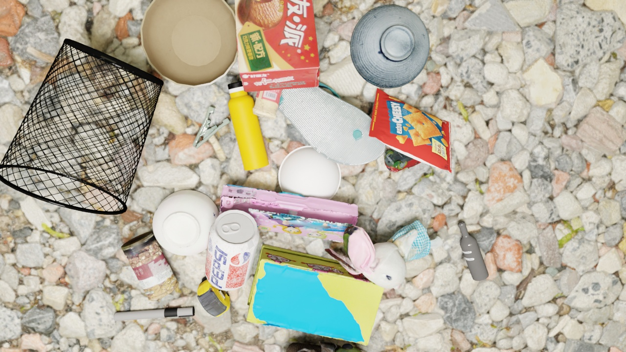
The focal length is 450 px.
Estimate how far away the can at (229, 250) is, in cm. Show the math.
Edge pixels: (238, 210), (228, 291)
True size ≈ 13.4 cm
Apparent size = √((238 - 228)² + (291 - 210)²) = 82 px
Distance from the camera = focal length × true size / apparent size = 450 × 13.4 / 82 = 73.5 cm
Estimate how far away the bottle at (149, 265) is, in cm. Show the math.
Edge pixels: (135, 236), (166, 295)
True size ≈ 11.4 cm
Apparent size = √((166 - 135)² + (295 - 236)²) = 67 px
Distance from the camera = focal length × true size / apparent size = 450 × 11.4 / 67 = 76.6 cm
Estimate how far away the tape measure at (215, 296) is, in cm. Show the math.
Edge pixels: (198, 286), (228, 308)
True size ≈ 6.5 cm
Apparent size = √((228 - 198)² + (308 - 286)²) = 37 px
Distance from the camera = focal length × true size / apparent size = 450 × 6.5 / 37 = 79.1 cm
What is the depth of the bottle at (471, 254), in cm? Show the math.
Edge pixels: (460, 220), (481, 280)
True size ≈ 11.6 cm
Apparent size = √((481 - 460)² + (280 - 220)²) = 64 px
Distance from the camera = focal length × true size / apparent size = 450 × 11.6 / 64 = 81.6 cm
